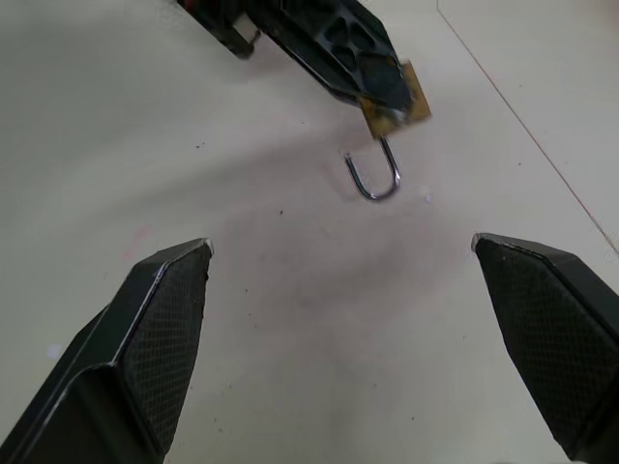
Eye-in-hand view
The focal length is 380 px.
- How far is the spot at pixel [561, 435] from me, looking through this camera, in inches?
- about 2.7 inches
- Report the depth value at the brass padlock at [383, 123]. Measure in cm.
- about 15.3 centimeters
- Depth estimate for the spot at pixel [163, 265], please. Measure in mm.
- about 76 millimeters
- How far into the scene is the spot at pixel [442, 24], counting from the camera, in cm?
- about 27.9 centimeters
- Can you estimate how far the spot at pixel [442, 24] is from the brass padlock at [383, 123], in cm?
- about 18.1 centimeters
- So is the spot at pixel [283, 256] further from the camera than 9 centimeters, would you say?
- yes
